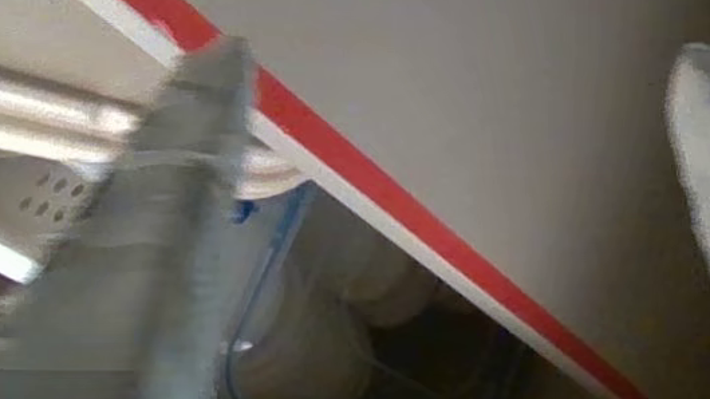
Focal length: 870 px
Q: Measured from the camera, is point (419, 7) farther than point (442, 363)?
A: No.
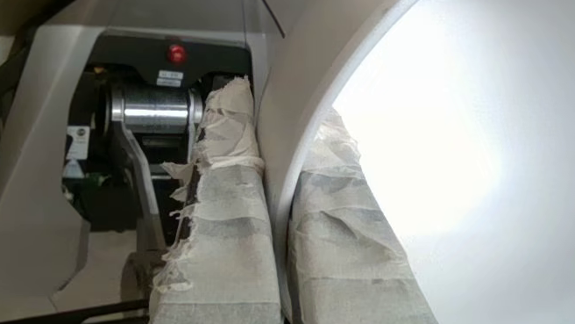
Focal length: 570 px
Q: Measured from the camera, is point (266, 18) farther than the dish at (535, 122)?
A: Yes.
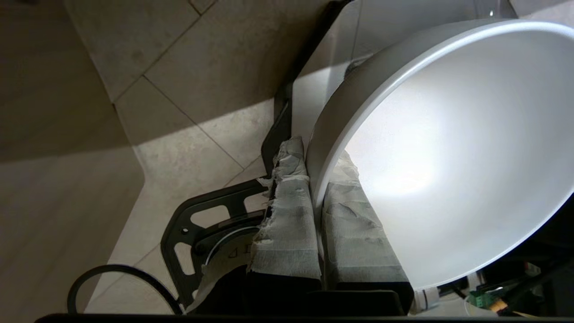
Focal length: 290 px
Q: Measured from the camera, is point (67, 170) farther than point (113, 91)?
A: No.
